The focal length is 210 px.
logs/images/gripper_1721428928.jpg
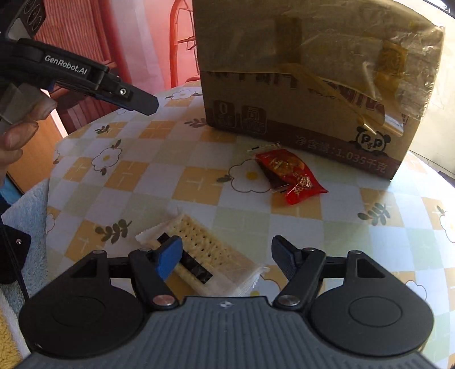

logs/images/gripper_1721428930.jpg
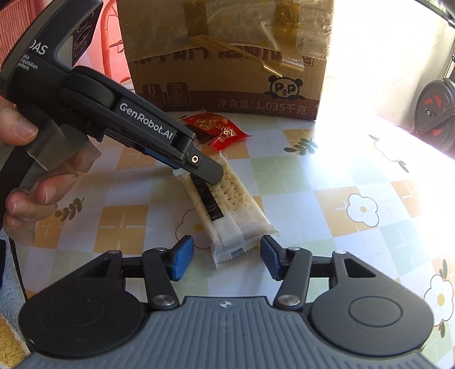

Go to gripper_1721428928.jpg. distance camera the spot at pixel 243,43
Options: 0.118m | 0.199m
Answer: 0.199m
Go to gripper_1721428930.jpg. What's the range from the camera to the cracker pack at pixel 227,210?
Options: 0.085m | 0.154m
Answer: 0.154m
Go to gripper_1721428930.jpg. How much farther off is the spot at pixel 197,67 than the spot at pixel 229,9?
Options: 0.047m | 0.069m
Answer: 0.069m
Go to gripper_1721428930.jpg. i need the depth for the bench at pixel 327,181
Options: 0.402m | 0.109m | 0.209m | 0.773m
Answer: 0.209m
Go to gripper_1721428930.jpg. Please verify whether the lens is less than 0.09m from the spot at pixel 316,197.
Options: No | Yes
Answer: No
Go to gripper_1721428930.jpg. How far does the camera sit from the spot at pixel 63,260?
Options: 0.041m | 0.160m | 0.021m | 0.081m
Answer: 0.160m
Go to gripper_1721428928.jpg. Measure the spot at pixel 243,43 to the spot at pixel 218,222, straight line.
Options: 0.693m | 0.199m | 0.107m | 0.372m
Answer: 0.199m
